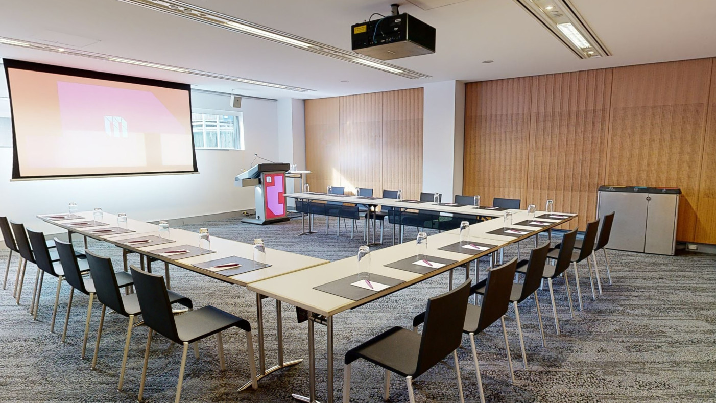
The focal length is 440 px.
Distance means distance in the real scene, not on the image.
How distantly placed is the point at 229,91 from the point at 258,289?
26.6 ft

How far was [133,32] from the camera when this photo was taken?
192 inches

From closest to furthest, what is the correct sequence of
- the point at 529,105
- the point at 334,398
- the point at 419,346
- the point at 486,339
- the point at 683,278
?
the point at 419,346 < the point at 334,398 < the point at 486,339 < the point at 683,278 < the point at 529,105

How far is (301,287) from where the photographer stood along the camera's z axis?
2.59m

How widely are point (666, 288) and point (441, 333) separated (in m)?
4.33

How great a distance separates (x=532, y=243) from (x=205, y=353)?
18.1ft

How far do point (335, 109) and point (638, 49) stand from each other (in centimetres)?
638

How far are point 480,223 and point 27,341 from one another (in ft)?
14.7

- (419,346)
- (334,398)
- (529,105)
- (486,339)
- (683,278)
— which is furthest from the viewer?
(529,105)

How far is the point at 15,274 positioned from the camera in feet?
18.1

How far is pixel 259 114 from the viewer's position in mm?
10945

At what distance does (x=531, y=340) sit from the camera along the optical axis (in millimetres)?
3731

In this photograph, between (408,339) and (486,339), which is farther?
(486,339)

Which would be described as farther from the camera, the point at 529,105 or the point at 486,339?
the point at 529,105

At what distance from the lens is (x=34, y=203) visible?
726 centimetres

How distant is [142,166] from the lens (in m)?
8.34

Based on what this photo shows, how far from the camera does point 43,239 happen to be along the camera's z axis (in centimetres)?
351

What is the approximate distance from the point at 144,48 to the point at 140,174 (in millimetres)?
3398

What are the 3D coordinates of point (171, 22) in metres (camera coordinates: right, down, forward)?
(-1.96, -1.87, 4.53)

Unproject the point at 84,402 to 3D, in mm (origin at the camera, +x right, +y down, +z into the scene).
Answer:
(-1771, 1300, 2700)

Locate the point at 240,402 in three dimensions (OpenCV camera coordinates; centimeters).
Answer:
(-76, 129, 273)

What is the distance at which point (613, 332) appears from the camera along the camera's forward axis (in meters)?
3.92
